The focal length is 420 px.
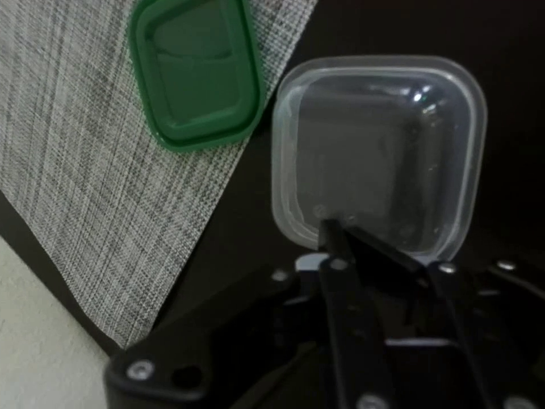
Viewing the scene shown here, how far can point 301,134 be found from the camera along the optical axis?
19.3 centimetres

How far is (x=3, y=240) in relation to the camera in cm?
43.6

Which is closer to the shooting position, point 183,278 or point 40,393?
point 183,278

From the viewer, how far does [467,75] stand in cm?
16.0

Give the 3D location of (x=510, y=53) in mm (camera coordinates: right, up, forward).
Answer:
(86, 55, 152)

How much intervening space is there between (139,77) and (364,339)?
0.222 meters

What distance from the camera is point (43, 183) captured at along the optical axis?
0.363m

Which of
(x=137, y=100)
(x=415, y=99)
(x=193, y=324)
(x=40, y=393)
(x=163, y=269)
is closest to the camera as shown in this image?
(x=193, y=324)

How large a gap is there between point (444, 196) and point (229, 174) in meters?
0.119

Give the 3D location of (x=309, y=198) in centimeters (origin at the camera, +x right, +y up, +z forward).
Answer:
(1.7, 0.3, 19.8)

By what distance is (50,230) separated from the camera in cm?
37.6

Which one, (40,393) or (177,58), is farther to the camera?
(40,393)

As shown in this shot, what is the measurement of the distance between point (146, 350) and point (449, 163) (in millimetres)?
133

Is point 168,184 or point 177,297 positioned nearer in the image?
point 168,184

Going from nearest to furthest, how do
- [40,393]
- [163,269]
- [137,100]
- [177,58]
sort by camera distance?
[177,58], [137,100], [163,269], [40,393]

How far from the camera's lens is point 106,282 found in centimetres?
33.8

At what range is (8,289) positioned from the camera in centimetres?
39.3

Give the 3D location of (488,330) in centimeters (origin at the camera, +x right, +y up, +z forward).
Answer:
(4.8, -2.8, 9.2)

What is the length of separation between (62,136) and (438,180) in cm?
28.6

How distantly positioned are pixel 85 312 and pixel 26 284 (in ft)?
0.269

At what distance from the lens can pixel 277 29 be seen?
7.95 inches

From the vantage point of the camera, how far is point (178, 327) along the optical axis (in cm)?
9.8
